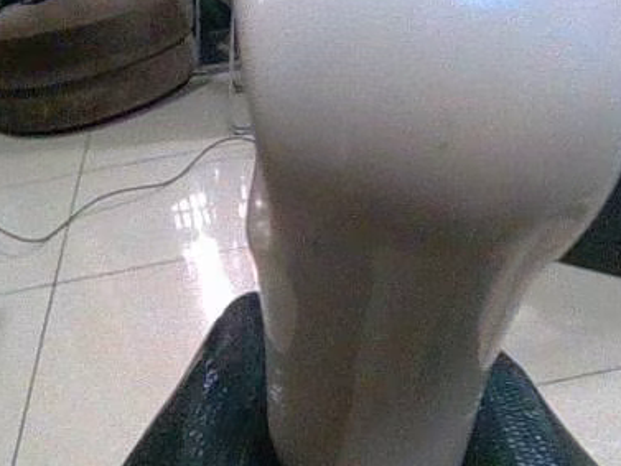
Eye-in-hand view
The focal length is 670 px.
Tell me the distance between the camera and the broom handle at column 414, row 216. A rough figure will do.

The broom handle at column 414, row 216 sits about 0.06 m away.

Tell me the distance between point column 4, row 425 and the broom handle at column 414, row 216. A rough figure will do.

Close to 1.11 m.

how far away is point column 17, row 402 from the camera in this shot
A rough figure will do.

Close to 1.05 m.

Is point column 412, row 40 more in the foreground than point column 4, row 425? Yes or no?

yes

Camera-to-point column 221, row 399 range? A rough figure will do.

0.07 m or so.

